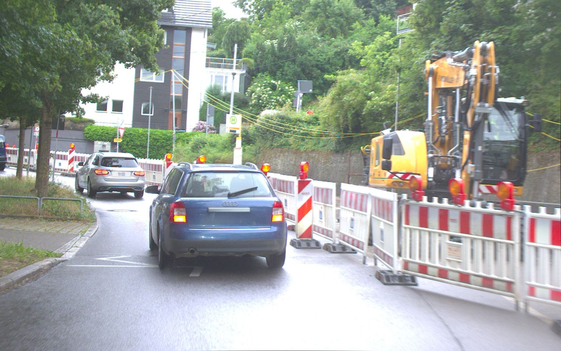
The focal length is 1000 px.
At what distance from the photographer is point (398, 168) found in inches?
755

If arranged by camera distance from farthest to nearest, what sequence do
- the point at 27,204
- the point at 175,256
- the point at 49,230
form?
the point at 27,204 > the point at 49,230 > the point at 175,256

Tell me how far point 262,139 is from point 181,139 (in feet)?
64.1

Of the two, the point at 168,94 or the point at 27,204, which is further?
the point at 168,94

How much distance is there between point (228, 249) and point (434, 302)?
264 centimetres

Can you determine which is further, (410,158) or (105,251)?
(410,158)

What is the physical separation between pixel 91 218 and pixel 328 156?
2343cm

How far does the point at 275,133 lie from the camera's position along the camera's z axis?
48945mm

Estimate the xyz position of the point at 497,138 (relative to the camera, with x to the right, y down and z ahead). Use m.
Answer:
(4.38, -0.66, 20.05)

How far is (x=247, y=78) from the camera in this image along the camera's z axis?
250 feet

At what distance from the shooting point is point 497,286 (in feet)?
35.5

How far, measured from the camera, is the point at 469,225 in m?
11.3

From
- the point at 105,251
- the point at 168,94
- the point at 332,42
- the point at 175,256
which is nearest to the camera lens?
the point at 175,256

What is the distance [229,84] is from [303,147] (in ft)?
95.3

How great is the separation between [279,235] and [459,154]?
8393mm

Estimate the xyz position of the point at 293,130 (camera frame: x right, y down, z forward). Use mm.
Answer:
(701, -1954, 47313)

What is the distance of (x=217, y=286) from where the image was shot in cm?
1205

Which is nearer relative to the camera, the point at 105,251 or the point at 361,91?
the point at 105,251

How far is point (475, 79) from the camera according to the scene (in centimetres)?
1719

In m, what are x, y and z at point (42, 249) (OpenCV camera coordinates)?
(-3.50, 1.13, 14.84)

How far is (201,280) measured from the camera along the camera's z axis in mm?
12576

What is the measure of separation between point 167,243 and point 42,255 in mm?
2086

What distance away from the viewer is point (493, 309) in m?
10.5
